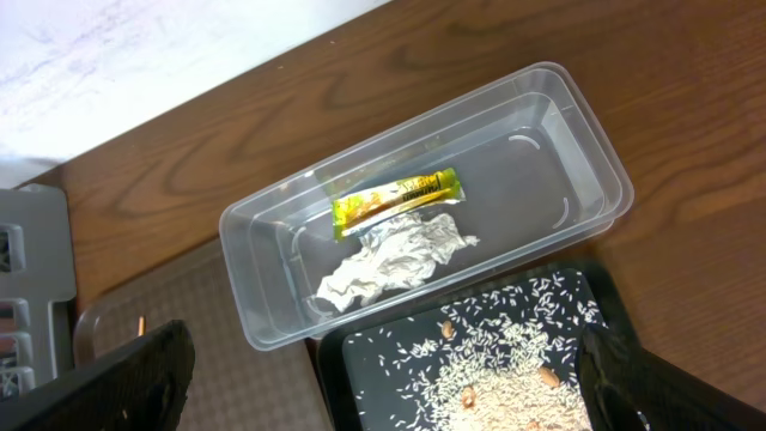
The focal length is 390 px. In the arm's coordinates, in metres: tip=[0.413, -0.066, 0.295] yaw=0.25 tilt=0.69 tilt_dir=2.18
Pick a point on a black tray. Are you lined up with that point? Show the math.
Black tray: at (587, 273)
Going straight down, the gripper lands at: (466, 312)
Error right in the picture ≈ 0.111 m
Error up in the picture ≈ 0.036 m
Picture right, in the arm's axes = (cos(yaw), sin(yaw)) = (cos(0.25), sin(0.25)) = (0.969, 0.247)
Picture up, in the arm's axes = (-sin(yaw), cos(yaw)) = (-0.247, 0.969)
Move = error right * picture right + error up * picture up = 0.111 * (0.969, 0.247) + 0.036 * (-0.247, 0.969) = (0.099, 0.062) m
Goal = tip + move = (0.413, -0.066) + (0.099, 0.062) = (0.512, -0.004) m
Distance to move = sqrt(0.099^2 + 0.062^2) = 0.117 m
Lined up (within 0.02 m)? 0.117 >= 0.02, so no
